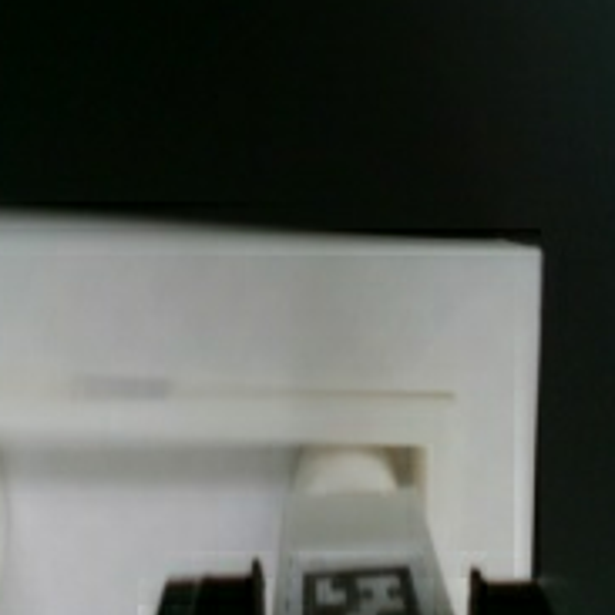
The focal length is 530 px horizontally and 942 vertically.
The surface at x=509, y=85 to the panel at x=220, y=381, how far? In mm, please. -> Estimated: 92 mm.
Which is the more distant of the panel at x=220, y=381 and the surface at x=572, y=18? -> The surface at x=572, y=18 sits farther back.
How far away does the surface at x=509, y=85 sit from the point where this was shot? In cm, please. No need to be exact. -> Roughly 15 cm.
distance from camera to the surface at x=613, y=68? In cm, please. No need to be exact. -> 15 cm.
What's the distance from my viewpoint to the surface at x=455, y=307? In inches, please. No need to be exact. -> The depth is 5 in.
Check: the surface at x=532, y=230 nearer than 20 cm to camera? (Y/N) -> Y
